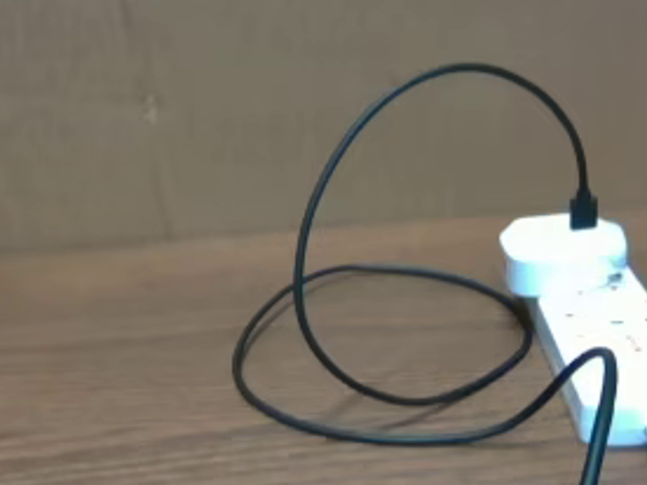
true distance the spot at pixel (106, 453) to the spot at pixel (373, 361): 16 cm
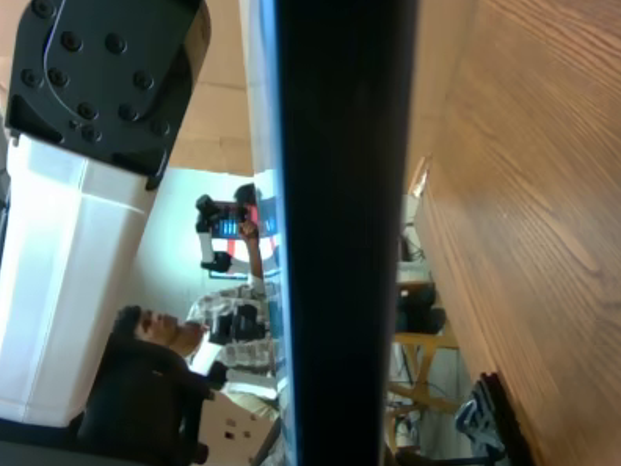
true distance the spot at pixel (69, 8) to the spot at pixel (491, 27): 65 cm
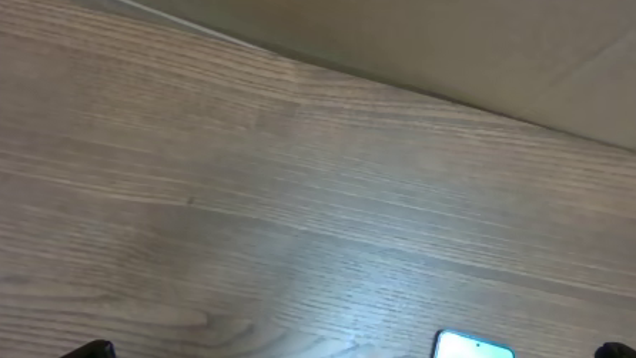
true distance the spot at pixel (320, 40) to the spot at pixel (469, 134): 18 cm
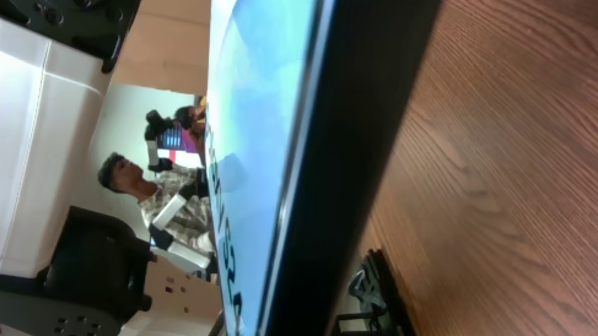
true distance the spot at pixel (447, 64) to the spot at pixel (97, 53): 43 cm
